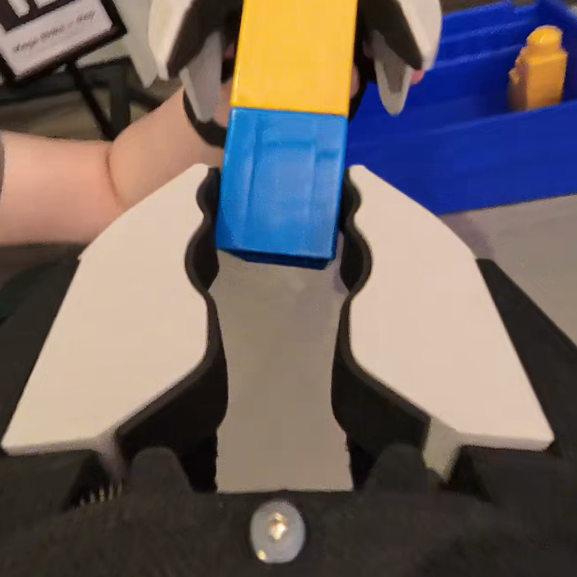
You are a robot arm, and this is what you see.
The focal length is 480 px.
which of point (270, 10) and point (294, 481) does the camera see from farther away
A: point (294, 481)
B: point (270, 10)
A
How far is point (475, 139) located from point (274, 230)?
A: 29.2 cm
B: 47.9 cm
A
Would you say point (488, 373) sits under 5 cm away from the camera?
A: Yes
B: No
B
camera to point (207, 447) distance pls
A: 68.7 cm
B: 35.0 cm
C: 17.8 cm
D: 135.1 cm
B
Let me know the depth of point (302, 348).
A: 5.0 cm
B: 9.8 cm
C: 38.1 cm
D: 19.4 cm
C
I'm trying to tell which is farther from the camera, point (274, 230) or point (475, 139).
A: point (274, 230)
B: point (475, 139)
B
How far would I have to move to get from point (488, 373) to point (302, 348) in a straight line?
A: 30.7 cm
B: 6.7 cm
C: 14.4 cm
D: 65.8 cm
A
